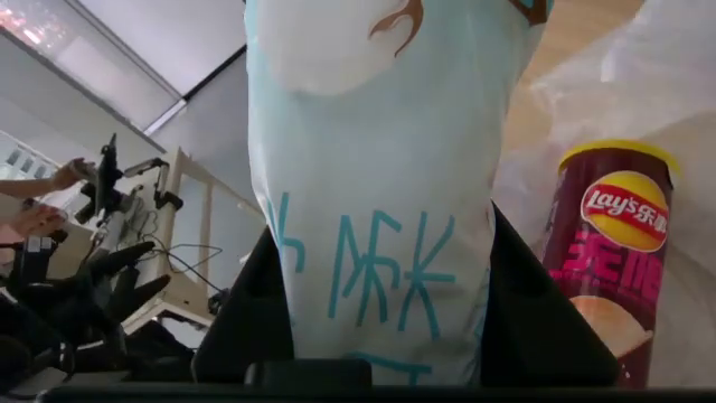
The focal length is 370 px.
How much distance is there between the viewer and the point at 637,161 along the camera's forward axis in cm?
20.1

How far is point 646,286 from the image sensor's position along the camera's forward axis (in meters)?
0.179

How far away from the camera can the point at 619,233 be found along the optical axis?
0.186 meters

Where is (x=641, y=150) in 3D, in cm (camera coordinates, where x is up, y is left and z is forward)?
(2.8, -16.0, 20.4)

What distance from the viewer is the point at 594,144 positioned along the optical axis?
21.4cm

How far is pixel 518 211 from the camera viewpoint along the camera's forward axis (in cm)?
26.8

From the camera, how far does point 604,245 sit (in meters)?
0.184

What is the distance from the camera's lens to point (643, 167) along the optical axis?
20.0cm

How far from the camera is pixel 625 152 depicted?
0.670 feet

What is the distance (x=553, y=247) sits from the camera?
0.196m
